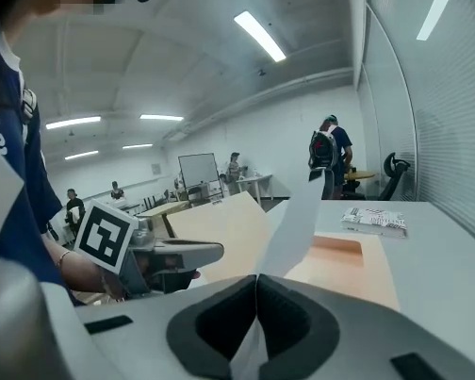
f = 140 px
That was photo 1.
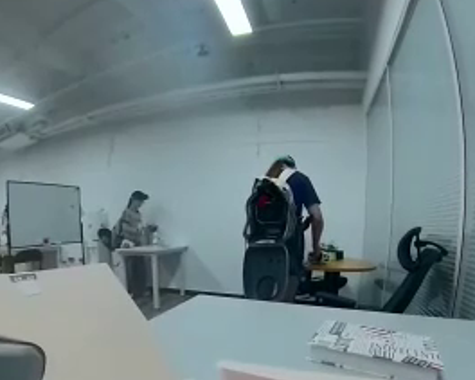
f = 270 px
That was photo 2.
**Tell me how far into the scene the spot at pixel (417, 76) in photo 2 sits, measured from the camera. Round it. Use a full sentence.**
The distance from the camera to the spot at pixel (417, 76) in photo 2 is 1.5 m.

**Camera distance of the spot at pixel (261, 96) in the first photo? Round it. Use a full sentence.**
The depth of the spot at pixel (261, 96) in the first photo is 3.3 m.

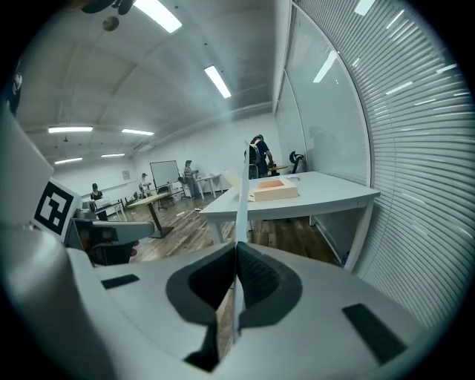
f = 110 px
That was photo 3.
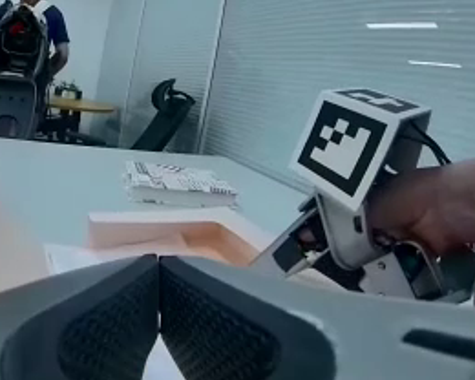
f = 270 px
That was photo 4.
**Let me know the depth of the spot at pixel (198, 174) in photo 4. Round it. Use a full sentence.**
The scene depth at the spot at pixel (198, 174) in photo 4 is 0.7 m.

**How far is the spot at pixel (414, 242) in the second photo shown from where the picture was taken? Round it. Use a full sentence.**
The depth of the spot at pixel (414, 242) in the second photo shown is 1.1 m.

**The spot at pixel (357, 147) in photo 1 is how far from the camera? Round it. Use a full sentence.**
The spot at pixel (357, 147) in photo 1 is at a depth of 2.3 m.

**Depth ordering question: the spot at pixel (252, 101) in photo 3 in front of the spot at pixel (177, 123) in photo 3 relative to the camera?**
yes

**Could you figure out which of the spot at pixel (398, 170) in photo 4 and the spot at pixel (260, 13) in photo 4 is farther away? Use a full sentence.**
Looking at the spot at pixel (398, 170) in photo 4 and the spot at pixel (260, 13) in photo 4, the one further back is the spot at pixel (260, 13) in photo 4.

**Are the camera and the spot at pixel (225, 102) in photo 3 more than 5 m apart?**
no

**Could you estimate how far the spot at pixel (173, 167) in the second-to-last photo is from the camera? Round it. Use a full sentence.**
From the lens, the spot at pixel (173, 167) in the second-to-last photo is about 4.2 m away.

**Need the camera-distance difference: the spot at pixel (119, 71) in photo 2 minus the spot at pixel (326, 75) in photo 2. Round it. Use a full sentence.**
The spot at pixel (119, 71) in photo 2 is farther from the camera than the spot at pixel (326, 75) in photo 2 by 0.6 m.

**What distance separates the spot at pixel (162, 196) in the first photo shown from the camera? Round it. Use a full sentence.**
From the lens, the spot at pixel (162, 196) in the first photo shown is about 6.4 m away.

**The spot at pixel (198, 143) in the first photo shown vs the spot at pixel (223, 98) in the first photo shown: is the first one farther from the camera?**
yes

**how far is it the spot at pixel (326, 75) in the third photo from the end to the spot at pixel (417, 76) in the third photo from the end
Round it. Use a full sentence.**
Taking depth into account, the spot at pixel (326, 75) in the third photo from the end and the spot at pixel (417, 76) in the third photo from the end are 1.7 m apart.

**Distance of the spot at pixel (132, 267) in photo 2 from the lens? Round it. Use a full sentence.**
The estimated depth of the spot at pixel (132, 267) in photo 2 from the camera is 3.7 m.

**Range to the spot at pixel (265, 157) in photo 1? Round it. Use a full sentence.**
Seen from the camera, the spot at pixel (265, 157) in photo 1 lies at a depth of 3.9 m.

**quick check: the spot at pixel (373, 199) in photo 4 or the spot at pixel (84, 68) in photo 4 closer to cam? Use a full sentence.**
Of the spot at pixel (373, 199) in photo 4 and the spot at pixel (84, 68) in photo 4, nearest the camera position is the spot at pixel (373, 199) in photo 4.

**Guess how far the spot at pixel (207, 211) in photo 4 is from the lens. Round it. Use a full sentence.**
The distance from the camera to the spot at pixel (207, 211) in photo 4 comes out to 0.4 m.

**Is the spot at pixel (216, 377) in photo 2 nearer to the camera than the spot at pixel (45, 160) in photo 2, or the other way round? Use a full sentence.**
From the camera's viewpoint, the closer of the spot at pixel (45, 160) in photo 2 and the spot at pixel (216, 377) in photo 2 is the spot at pixel (216, 377) in photo 2.

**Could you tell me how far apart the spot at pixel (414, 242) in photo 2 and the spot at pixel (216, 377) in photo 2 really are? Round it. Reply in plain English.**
Straight-line distance, the spot at pixel (414, 242) in photo 2 to the spot at pixel (216, 377) in photo 2: 1.1 m.

